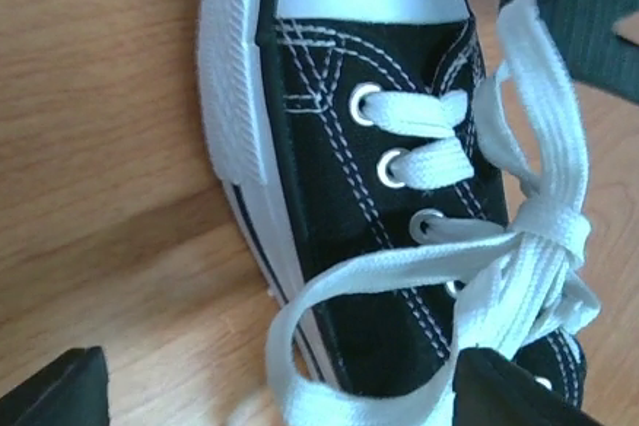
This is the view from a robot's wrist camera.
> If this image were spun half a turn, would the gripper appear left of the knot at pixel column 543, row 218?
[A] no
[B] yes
A
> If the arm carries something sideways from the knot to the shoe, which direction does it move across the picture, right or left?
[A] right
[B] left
B
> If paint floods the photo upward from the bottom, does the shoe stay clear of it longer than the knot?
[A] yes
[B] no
A
